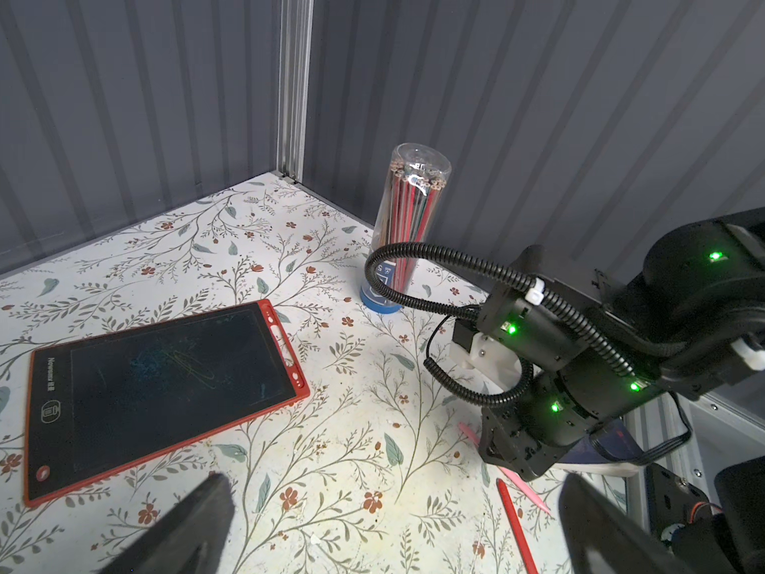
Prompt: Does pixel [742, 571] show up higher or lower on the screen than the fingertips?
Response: Pixel [742, 571] is lower in the picture.

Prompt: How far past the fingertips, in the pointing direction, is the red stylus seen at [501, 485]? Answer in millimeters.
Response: Close to 167 mm.

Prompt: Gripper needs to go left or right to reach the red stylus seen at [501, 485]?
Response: right

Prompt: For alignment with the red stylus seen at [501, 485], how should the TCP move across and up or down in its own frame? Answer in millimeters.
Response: In the end effector's frame, pointing the fingers straight at the red stylus seen at [501, 485] calls for a shift of 113 mm right and 231 mm down.

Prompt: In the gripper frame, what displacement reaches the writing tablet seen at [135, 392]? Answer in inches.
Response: You'd move 9.6 in left, 5.1 in down and 7.2 in forward.

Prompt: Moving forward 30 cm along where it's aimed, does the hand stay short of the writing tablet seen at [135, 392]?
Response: No.

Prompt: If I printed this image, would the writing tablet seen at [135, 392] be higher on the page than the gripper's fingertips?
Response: Yes.

